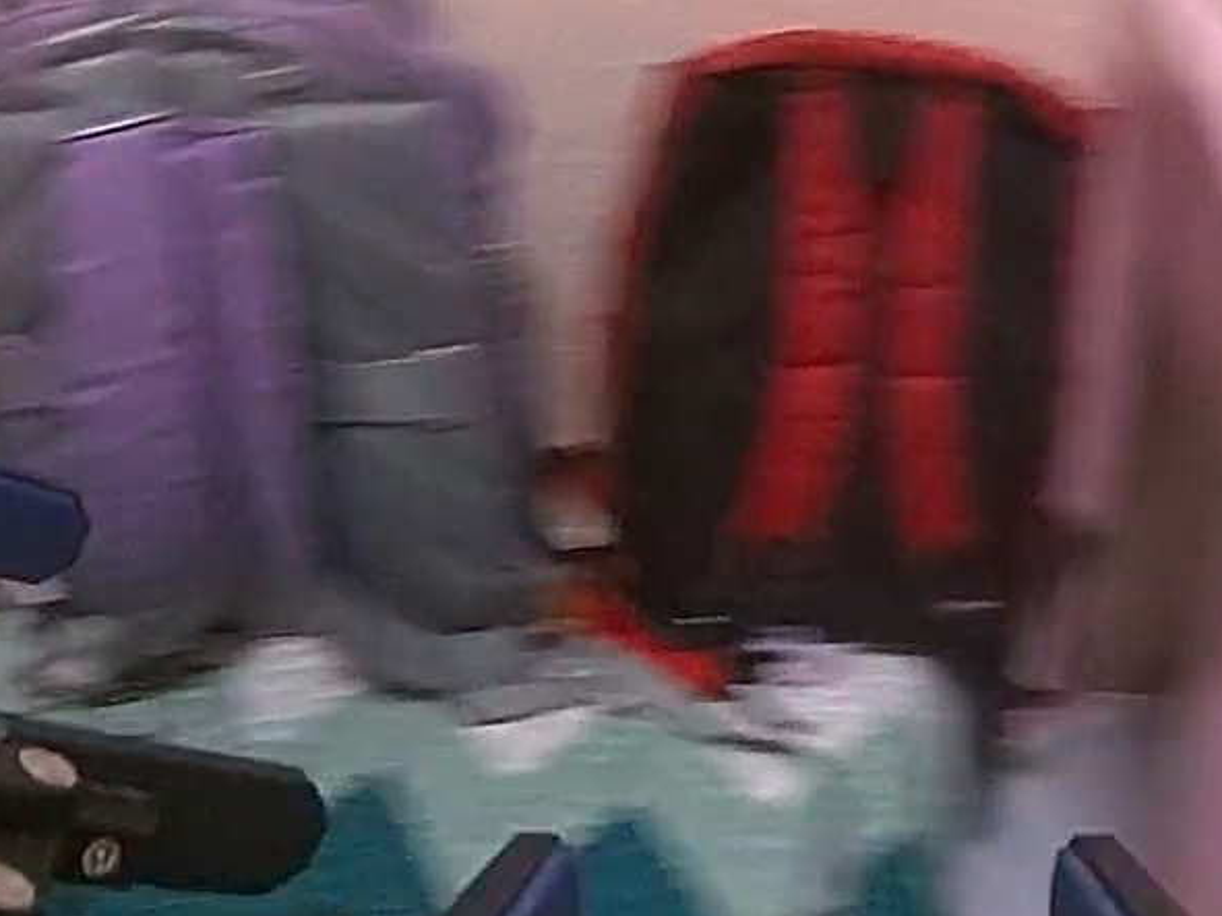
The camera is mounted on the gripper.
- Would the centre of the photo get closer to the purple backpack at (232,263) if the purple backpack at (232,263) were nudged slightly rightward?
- Yes
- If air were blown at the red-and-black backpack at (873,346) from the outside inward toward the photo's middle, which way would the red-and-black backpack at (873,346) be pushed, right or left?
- Left
